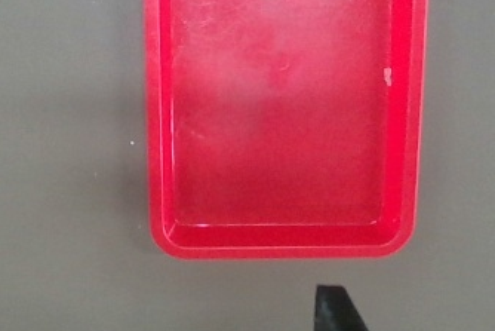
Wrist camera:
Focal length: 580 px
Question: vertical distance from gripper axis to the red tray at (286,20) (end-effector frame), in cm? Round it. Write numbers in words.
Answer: eight centimetres up

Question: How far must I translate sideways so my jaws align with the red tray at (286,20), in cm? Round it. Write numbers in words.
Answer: eleven centimetres to the right

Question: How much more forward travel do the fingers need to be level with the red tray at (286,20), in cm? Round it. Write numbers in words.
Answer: forty-one centimetres

